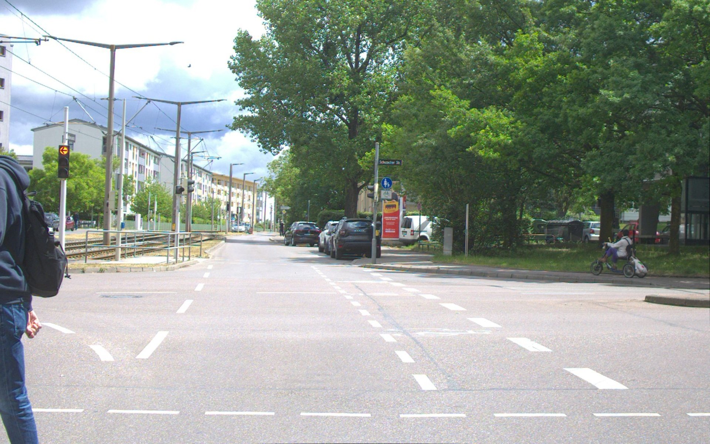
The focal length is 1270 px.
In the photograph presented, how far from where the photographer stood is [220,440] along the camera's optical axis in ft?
27.4

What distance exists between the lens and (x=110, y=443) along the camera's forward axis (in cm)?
808

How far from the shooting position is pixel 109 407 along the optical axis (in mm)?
9380

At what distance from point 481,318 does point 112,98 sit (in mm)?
45139

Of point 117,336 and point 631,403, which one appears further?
point 117,336

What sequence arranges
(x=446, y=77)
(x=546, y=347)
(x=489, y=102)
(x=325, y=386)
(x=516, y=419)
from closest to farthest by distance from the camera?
1. (x=516, y=419)
2. (x=325, y=386)
3. (x=546, y=347)
4. (x=489, y=102)
5. (x=446, y=77)

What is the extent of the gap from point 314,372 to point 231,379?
3.17 feet

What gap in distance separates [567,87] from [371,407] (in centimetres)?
3324

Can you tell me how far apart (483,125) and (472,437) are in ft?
114

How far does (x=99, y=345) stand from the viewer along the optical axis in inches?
540

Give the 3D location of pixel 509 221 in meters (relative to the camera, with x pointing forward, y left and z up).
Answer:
(48.11, -5.95, -0.15)

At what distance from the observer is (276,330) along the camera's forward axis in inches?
624

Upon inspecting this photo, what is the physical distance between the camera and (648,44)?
3620 cm

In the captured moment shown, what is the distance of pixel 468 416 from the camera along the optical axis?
30.5 ft

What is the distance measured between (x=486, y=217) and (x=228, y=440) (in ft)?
131

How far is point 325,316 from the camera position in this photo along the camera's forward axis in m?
18.3

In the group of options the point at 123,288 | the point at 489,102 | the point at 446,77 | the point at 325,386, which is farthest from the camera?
the point at 446,77

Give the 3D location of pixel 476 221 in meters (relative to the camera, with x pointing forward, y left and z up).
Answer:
(45.64, -4.46, -0.12)

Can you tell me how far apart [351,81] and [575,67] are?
38.0m

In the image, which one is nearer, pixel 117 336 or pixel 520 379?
pixel 520 379

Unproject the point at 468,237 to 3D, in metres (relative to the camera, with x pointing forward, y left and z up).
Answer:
(48.25, -4.41, -0.75)

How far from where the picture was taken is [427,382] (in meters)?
11.1

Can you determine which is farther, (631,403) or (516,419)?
(631,403)
